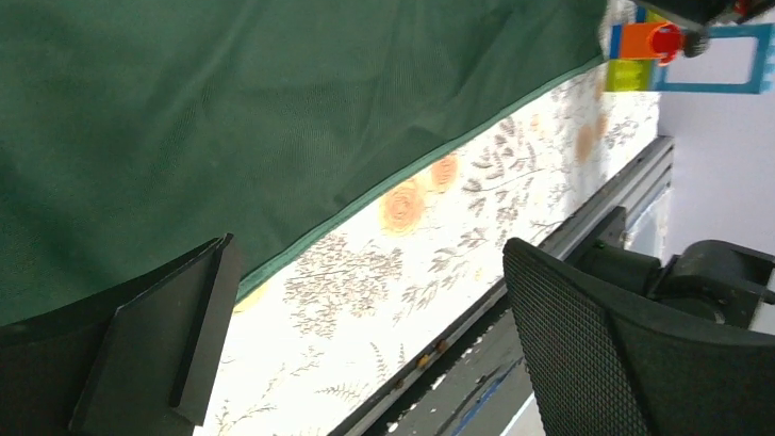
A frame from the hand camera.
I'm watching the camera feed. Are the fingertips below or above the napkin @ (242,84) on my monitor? below
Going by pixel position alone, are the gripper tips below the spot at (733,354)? no
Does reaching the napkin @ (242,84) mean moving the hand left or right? left
